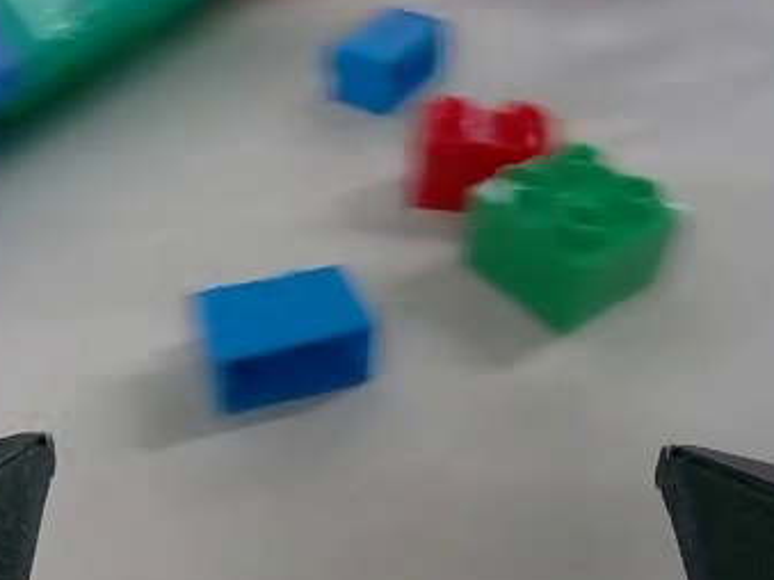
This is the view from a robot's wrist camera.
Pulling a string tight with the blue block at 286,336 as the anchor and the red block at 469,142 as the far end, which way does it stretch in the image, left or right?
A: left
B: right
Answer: B
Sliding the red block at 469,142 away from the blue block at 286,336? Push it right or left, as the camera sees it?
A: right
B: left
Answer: A
